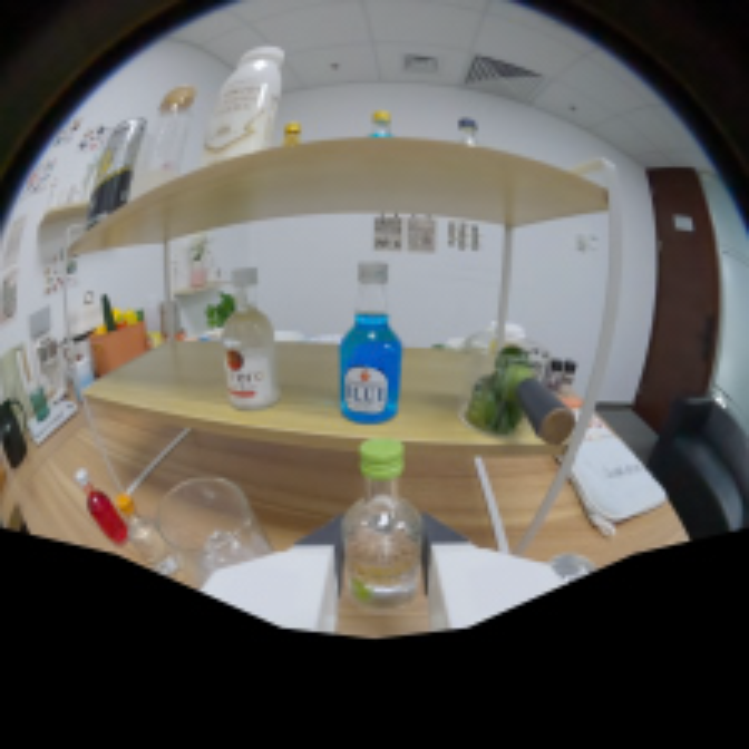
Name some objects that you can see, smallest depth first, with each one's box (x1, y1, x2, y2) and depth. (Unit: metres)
1. glass jar: [458, 321, 535, 435]; 0.167 m
2. clear glass bowl: [157, 478, 271, 585]; 0.168 m
3. blue liquid bottle: [341, 261, 401, 425]; 0.169 m
4. clear glass liquor bottle: [221, 268, 281, 411]; 0.175 m

